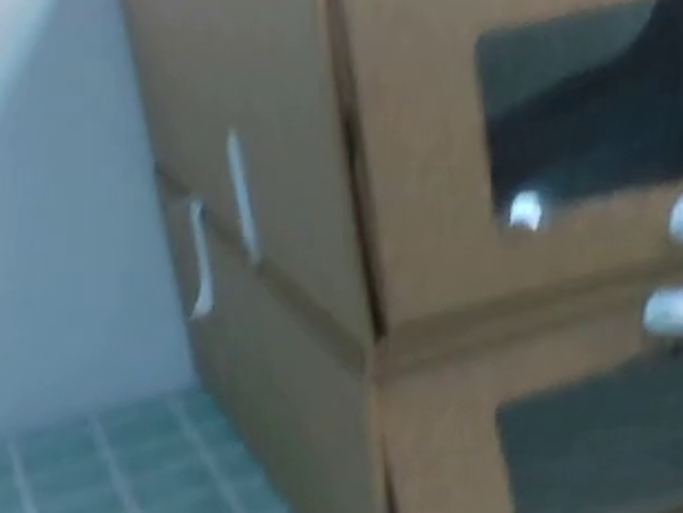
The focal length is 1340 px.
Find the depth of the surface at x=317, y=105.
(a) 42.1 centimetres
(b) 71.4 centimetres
a
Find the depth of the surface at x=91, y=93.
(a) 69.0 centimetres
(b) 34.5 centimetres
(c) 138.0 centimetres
a
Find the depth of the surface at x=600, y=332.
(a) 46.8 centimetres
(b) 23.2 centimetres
a
